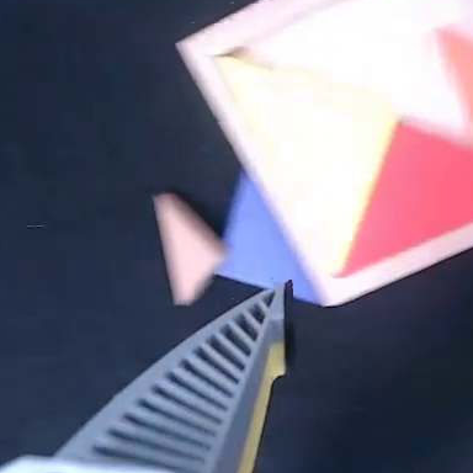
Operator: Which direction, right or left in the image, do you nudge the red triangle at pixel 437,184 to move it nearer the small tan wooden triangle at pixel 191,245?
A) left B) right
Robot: A) left
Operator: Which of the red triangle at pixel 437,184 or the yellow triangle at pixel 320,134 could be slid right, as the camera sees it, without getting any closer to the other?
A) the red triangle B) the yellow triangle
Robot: A) the red triangle
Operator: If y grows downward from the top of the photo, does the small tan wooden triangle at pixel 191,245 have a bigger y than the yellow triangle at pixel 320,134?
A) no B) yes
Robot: B) yes
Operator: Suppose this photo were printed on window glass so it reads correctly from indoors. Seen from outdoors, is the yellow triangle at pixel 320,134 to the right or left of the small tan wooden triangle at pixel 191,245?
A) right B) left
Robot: B) left
